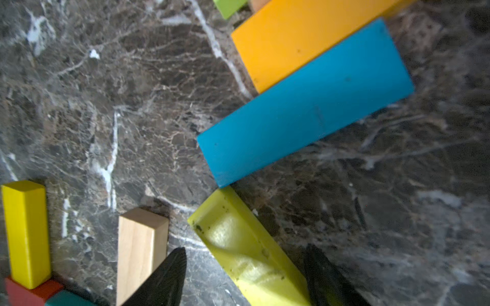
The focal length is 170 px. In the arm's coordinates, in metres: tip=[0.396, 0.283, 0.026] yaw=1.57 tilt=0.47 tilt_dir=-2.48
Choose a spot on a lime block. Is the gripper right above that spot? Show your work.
Lime block: at (228, 225)
Where the gripper would land: (243, 255)
Error right in the picture ≈ -0.007 m
Error up in the picture ≈ 0.018 m
Picture right, in the arm's axes = (cos(yaw), sin(yaw)) = (cos(1.57), sin(1.57)) = (0.001, 1.000)
Picture up, in the arm's axes = (-sin(yaw), cos(yaw)) = (-1.000, 0.001)
Move = error right * picture right + error up * picture up = -0.007 * (0.001, 1.000) + 0.018 * (-1.000, 0.001) = (-0.018, -0.007) m
Goal = tip + move = (0.396, 0.283) + (-0.018, -0.007) = (0.378, 0.276) m
Length of the move = sqrt((-0.018)^2 + (-0.007)^2) = 0.019 m
Lined up (within 0.02 m)? 0.019 < 0.02, so yes
